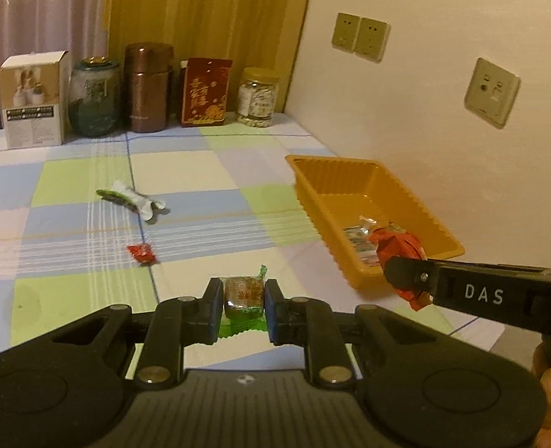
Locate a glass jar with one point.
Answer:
[94, 97]

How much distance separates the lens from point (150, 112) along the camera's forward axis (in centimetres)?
60.2

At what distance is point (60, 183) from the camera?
427 millimetres

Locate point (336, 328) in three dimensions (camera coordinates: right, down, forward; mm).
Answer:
(18, 30, 85)

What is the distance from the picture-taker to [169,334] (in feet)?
0.254

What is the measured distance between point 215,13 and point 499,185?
69.5 cm

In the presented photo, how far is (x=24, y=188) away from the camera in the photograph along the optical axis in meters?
0.389

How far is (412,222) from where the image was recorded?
498mm

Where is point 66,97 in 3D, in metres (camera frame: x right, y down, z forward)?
(-0.424, -0.258, 0.493)

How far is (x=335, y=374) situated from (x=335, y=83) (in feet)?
2.403

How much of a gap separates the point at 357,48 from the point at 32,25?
1.409 m

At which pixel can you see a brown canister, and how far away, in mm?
(148, 89), 570 mm

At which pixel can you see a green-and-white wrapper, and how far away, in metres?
[133,201], 0.415 metres

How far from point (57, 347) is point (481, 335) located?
1.628 feet

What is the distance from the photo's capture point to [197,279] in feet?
1.171

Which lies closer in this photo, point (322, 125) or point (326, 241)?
point (326, 241)

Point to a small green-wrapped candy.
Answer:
(243, 299)

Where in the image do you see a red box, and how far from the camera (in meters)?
(206, 93), 0.645 meters

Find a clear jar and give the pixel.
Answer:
(258, 97)

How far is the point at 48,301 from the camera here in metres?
0.270

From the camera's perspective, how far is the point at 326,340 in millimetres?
79

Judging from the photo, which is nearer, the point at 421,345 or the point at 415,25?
the point at 421,345

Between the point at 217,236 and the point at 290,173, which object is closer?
the point at 217,236
